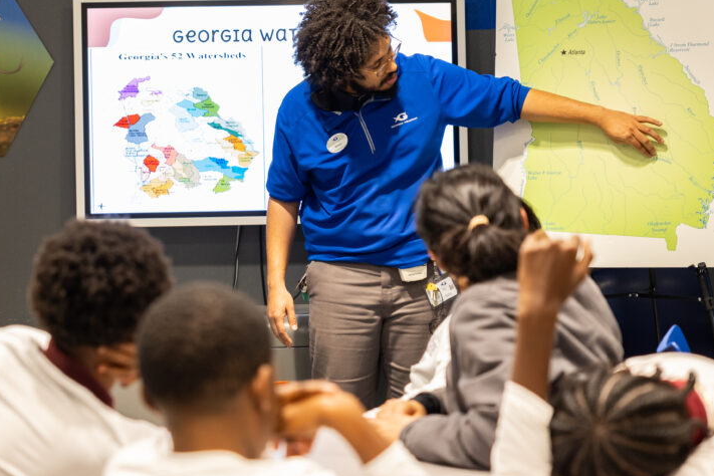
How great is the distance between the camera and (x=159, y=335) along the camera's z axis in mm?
1157

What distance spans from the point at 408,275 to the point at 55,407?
1779 mm

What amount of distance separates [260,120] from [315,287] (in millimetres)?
1038

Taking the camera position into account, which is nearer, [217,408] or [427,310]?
[217,408]

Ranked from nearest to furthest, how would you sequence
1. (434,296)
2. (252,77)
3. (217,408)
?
(217,408)
(434,296)
(252,77)

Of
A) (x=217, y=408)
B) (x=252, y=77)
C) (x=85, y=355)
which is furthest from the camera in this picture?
(x=252, y=77)

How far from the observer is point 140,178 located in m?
3.84

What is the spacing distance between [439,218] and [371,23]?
1.27 m

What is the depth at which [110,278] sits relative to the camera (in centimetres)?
140

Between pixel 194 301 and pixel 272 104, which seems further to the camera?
pixel 272 104

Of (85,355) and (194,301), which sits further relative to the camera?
(85,355)

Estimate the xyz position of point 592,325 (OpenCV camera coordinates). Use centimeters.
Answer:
(40, 15, 163)

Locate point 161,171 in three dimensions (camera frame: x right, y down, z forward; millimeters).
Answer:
(-800, -273, 3846)

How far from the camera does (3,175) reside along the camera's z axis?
3.95 meters

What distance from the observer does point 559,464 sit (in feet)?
4.45

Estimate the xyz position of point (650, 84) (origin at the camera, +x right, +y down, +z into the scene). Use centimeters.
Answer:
(108, -56, 355)

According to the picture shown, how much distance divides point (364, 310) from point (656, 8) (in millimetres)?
1624

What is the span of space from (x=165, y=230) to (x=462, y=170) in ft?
7.69

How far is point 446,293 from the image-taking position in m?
2.96

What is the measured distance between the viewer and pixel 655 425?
1307 mm

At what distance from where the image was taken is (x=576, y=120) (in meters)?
3.37

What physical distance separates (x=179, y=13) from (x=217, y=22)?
16 centimetres

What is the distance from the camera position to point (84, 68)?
12.6 feet
